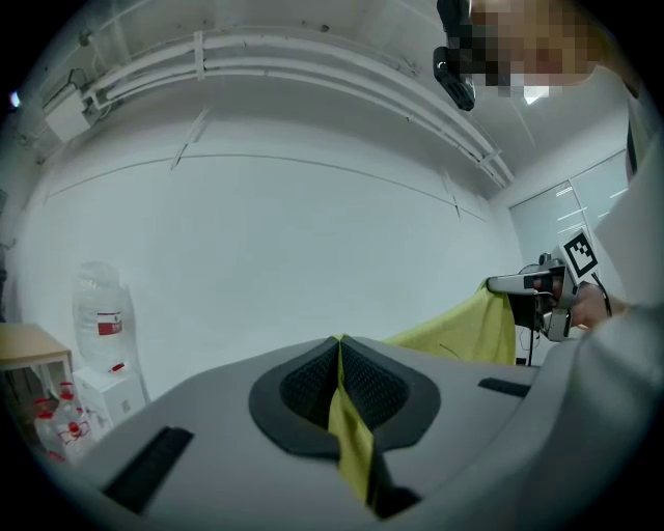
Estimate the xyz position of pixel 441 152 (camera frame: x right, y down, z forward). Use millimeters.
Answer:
(1540, -1587, 1697)

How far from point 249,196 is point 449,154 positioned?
2682 millimetres

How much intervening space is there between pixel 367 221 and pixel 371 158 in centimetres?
62.7

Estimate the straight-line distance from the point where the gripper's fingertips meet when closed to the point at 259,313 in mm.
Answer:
661

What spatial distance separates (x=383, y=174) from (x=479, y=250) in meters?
1.394

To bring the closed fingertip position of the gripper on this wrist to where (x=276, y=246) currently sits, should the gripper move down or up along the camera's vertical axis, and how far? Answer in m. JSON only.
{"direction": "up", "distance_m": 0.139}

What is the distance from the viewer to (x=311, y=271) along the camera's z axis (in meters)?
0.764

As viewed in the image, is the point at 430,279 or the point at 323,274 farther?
the point at 430,279

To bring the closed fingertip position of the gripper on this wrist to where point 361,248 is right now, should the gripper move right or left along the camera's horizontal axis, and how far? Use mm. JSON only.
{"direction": "right", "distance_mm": 151}

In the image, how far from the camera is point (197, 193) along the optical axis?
0.655 m

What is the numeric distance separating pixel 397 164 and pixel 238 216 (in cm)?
133.4

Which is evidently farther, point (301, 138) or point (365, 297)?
point (301, 138)

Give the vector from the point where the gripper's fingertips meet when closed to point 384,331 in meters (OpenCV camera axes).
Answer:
(0.274, 0.324, 0.698)

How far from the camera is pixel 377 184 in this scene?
1.047 metres

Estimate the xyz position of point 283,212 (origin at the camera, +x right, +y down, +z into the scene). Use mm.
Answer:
(-264, -274, 786)

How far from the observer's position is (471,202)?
1.585 metres

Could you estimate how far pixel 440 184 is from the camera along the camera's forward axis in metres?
1.382

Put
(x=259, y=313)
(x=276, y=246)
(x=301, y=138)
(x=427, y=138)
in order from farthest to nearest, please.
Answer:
(x=427, y=138)
(x=301, y=138)
(x=276, y=246)
(x=259, y=313)

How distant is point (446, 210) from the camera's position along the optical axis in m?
1.289

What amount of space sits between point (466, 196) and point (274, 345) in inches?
98.61

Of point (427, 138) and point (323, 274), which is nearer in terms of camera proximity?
point (323, 274)

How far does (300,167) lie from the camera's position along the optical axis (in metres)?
0.880

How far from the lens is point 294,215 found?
0.800 m

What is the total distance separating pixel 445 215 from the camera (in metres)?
1.258

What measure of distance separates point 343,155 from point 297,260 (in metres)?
0.873

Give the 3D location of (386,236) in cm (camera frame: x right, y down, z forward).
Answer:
(33.5, -17.0, 95.7)

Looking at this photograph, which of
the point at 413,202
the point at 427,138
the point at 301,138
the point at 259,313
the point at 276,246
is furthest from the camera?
the point at 427,138
